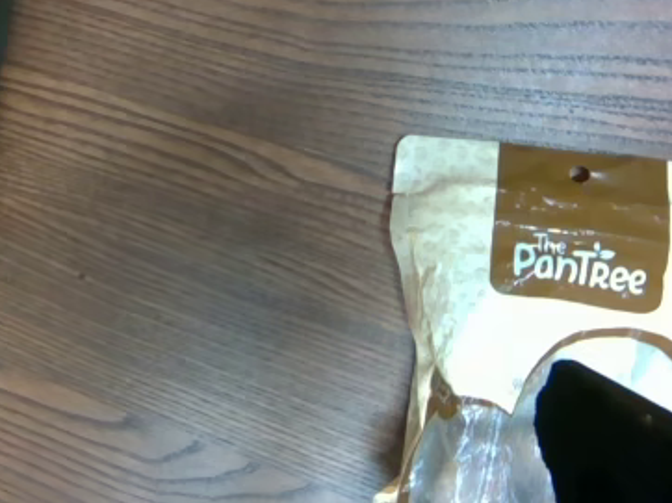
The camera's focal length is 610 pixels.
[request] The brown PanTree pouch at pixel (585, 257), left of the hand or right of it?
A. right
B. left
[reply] A
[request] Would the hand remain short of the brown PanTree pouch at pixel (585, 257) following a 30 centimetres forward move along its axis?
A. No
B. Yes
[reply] A
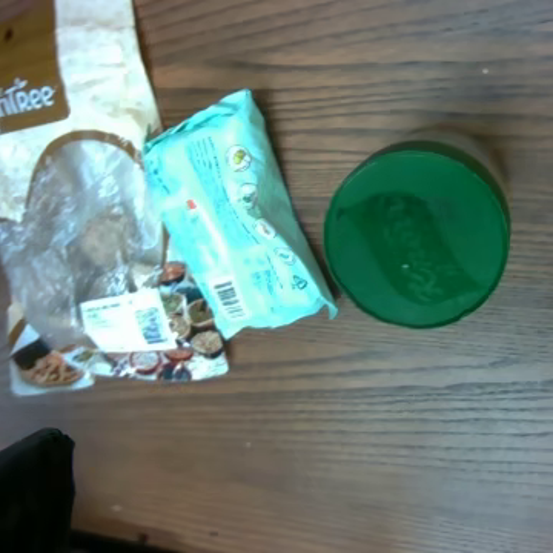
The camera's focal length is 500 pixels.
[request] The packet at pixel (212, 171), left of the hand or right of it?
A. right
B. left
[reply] B
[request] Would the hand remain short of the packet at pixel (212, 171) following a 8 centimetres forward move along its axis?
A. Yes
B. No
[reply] A
